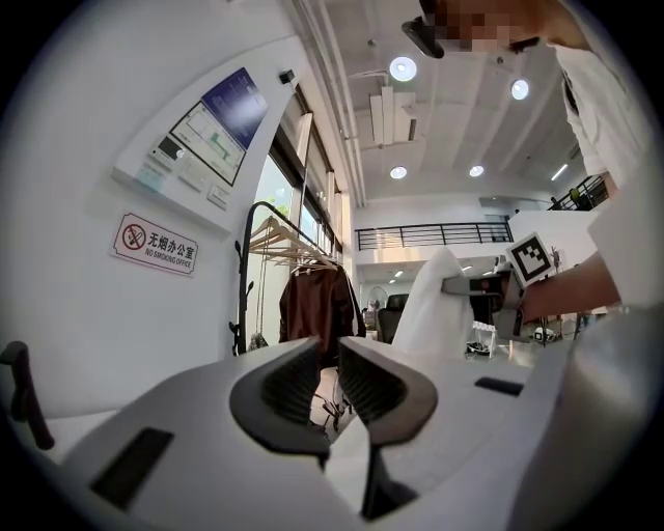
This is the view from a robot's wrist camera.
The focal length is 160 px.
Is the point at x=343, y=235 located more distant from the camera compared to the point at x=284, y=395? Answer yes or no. Yes
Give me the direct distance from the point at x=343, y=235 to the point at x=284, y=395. 4462 mm
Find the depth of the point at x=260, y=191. 1245 mm
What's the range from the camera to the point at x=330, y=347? 969 mm
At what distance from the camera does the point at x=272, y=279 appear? 1189 mm
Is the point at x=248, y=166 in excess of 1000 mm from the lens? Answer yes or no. No
